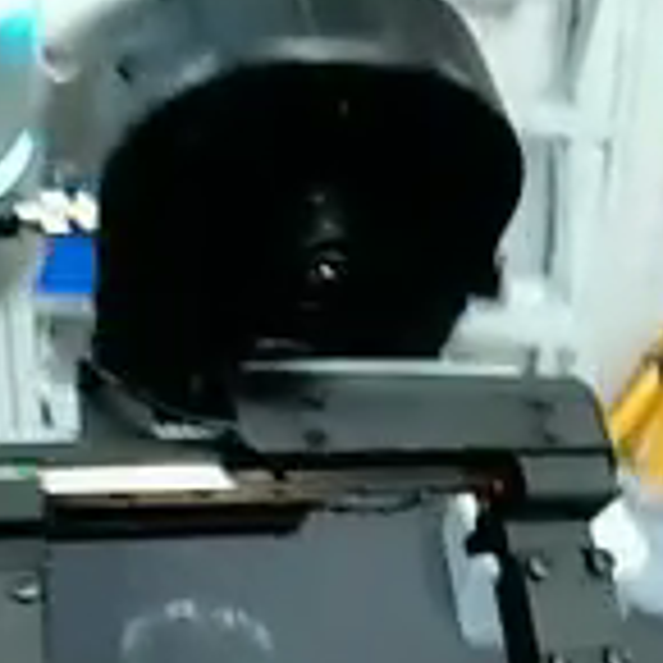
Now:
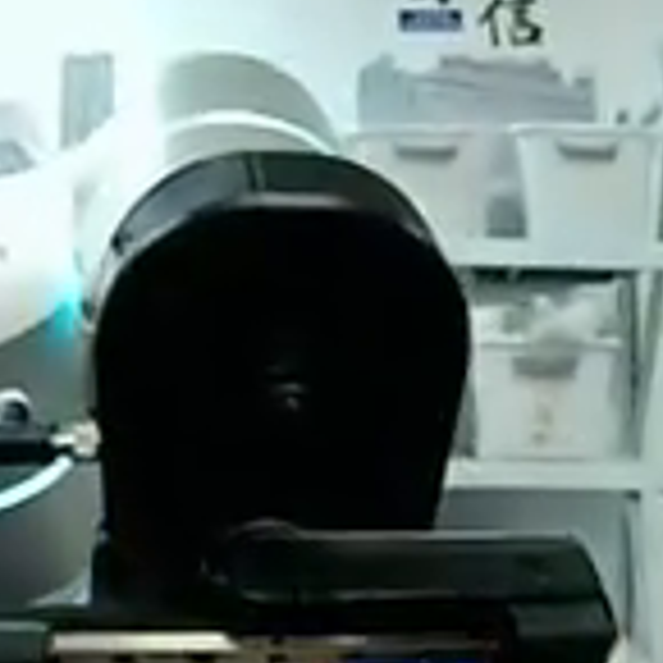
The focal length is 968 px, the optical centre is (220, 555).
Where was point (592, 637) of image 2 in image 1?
[598, 494]
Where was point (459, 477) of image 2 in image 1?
hidden
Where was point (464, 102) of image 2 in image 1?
out of view
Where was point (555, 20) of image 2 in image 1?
out of view
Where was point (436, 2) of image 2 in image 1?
out of view
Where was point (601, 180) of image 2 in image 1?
out of view
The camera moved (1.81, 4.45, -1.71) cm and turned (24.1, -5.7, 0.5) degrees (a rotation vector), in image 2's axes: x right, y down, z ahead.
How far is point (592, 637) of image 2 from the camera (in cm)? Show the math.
In image 1: (598, 494)
Lens distortion: too large to triangulate
Estimated depth ≈ 17.3 cm
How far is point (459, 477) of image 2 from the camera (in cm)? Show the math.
In image 1: hidden, so can't triangulate
Estimated depth ≈ 175.2 cm
